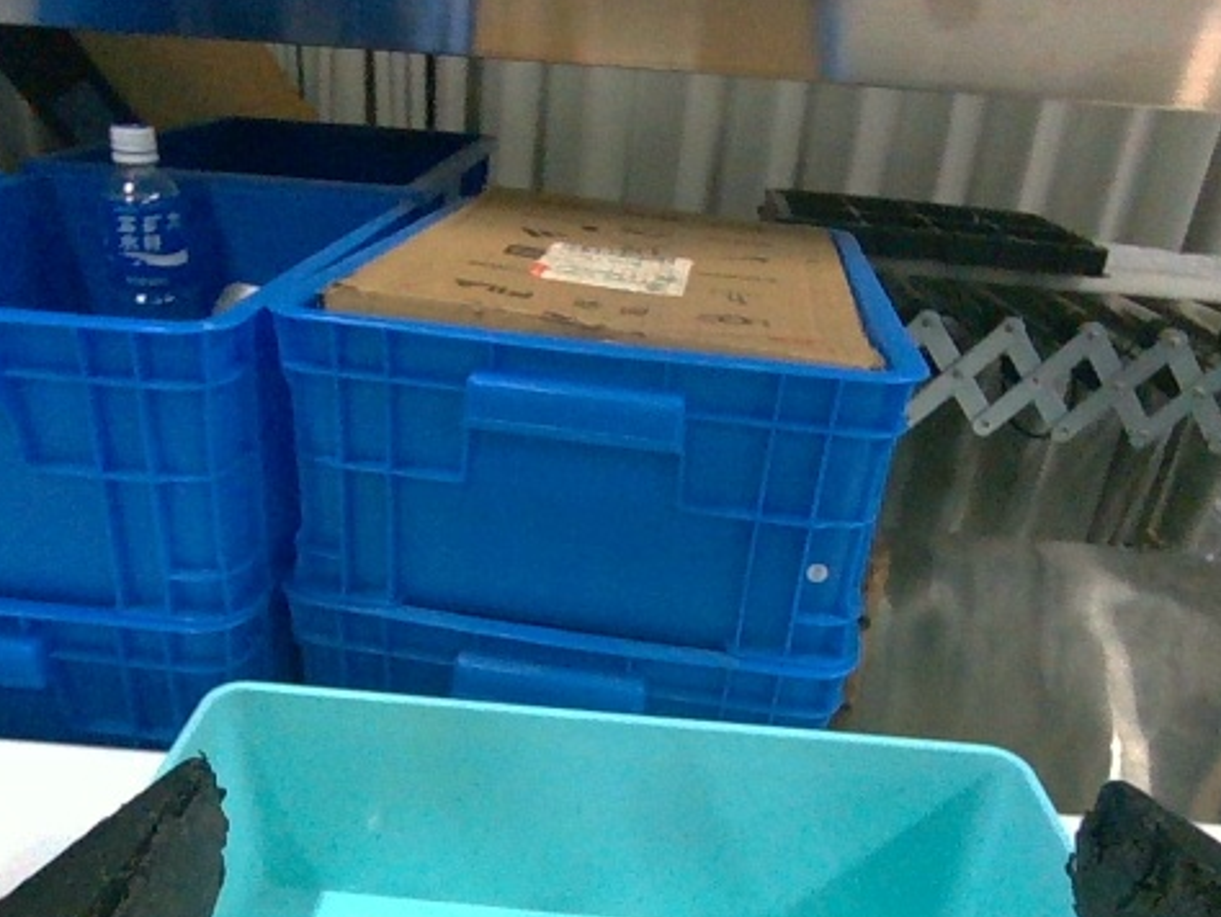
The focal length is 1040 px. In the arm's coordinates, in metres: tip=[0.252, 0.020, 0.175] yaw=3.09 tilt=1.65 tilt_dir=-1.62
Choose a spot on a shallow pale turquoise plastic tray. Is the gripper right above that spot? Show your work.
Shallow pale turquoise plastic tray: pixel (591, 789)
Going straight down, the gripper lands: below the image
Gap right in the image ≈ 0.011 m
Gap up in the image ≈ 0.252 m
Image right, in the arm's axes = (cos(yaw), sin(yaw)) = (cos(3.09), sin(3.09)) = (-0.999, 0.052)
Image up, in the arm's axes = (-sin(yaw), cos(yaw)) = (-0.052, -0.999)
Move = gap right · image right + gap up · image up = 0.011 · (-0.999, 0.052) + 0.252 · (-0.052, -0.999) = (-0.024, -0.251) m
New position = tip + move = (0.252, 0.020) + (-0.024, -0.251) = (0.228, -0.231) m
Length of the move = √((-0.024)² + (-0.251)²) = 0.252 m
Lined up (within 0.02 m)? 0.252 ≥ 0.02, so no
